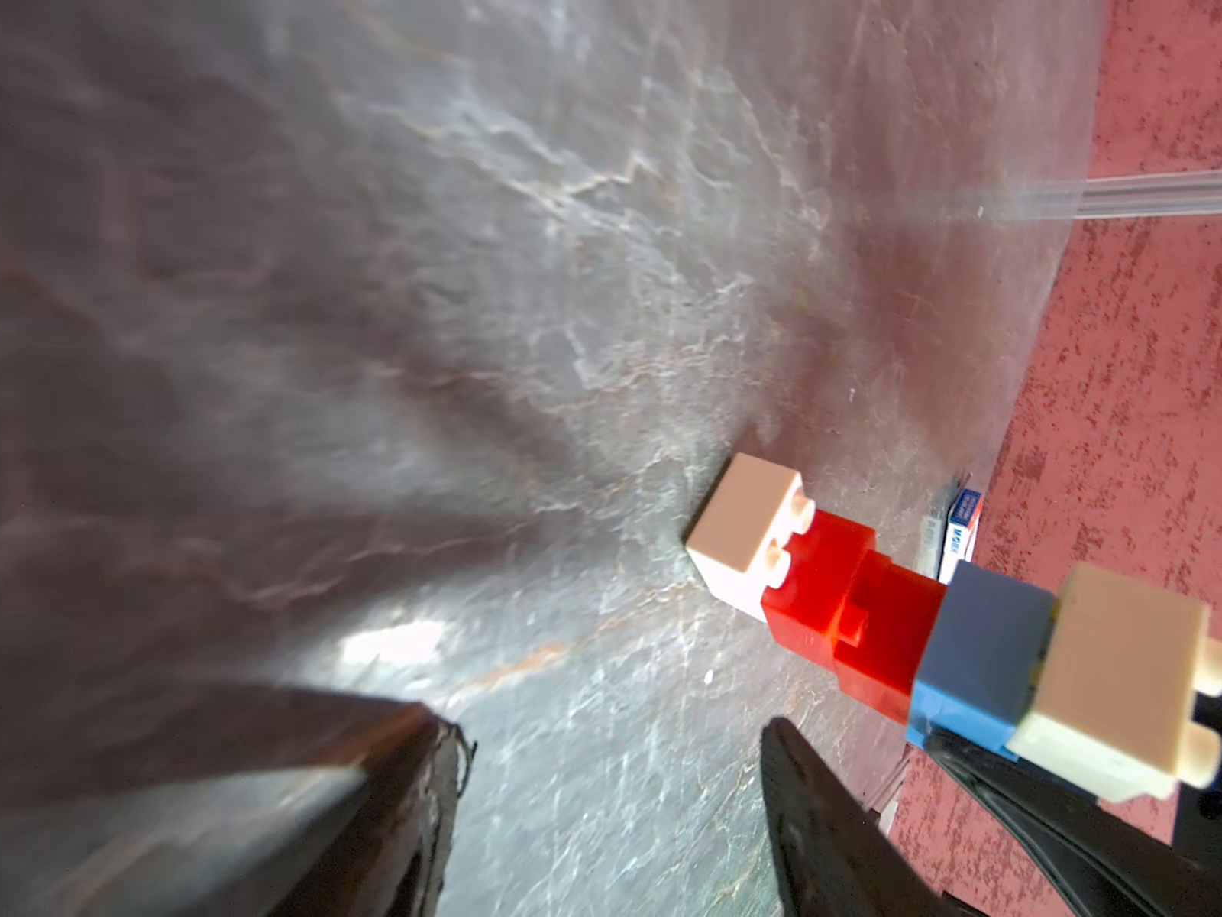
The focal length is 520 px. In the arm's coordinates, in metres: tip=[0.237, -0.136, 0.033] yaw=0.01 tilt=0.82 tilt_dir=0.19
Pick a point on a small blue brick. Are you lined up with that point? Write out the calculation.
Small blue brick: at (991, 632)
Spot straight below the gripper: (528, 681)
Offset right in the picture ≈ 0.077 m
Offset up in the picture ≈ 0.005 m
Picture right, in the arm's axes = (cos(yaw), sin(yaw)) = (cos(0.01), sin(0.01)) = (1.000, 0.010)
Picture up, in the arm's axes = (-sin(yaw), cos(yaw)) = (-0.010, 1.000)
Move = offset right × picture right + offset up × picture up = 0.077 × (1.000, 0.010) + 0.005 × (-0.010, 1.000) = (0.077, 0.006) m
Target = tip + move = (0.237, -0.136) + (0.077, 0.006) = (0.314, -0.130) m
Length of the move = √(0.077² + 0.006²) = 0.077 m
Lined up (within 0.02 m)? 0.077 ≥ 0.02, so no
